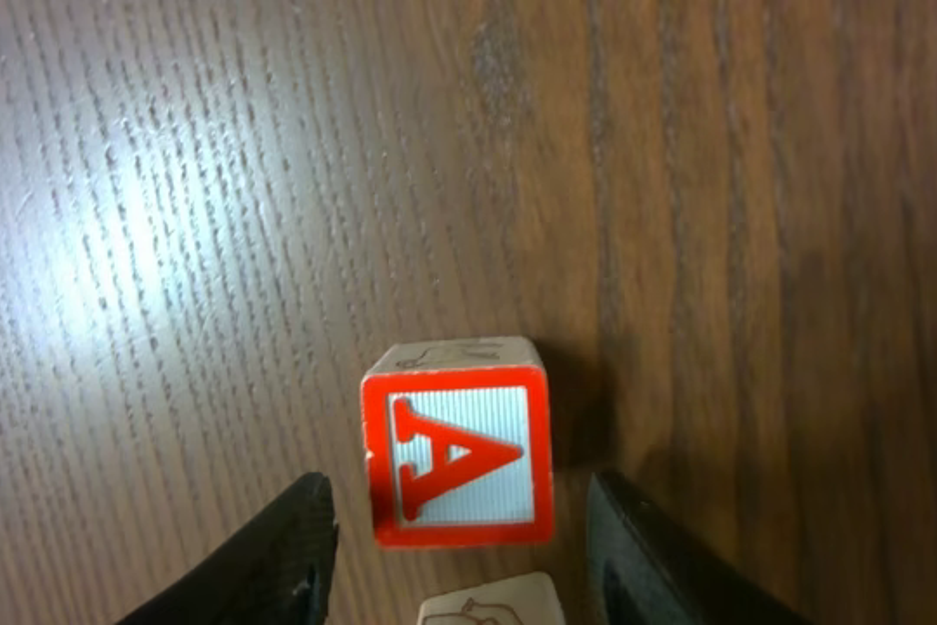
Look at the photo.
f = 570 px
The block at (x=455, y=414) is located 2 cm from the end effector's fingertips.
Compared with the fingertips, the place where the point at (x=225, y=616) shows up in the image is lower.
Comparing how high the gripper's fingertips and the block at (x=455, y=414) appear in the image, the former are lower.
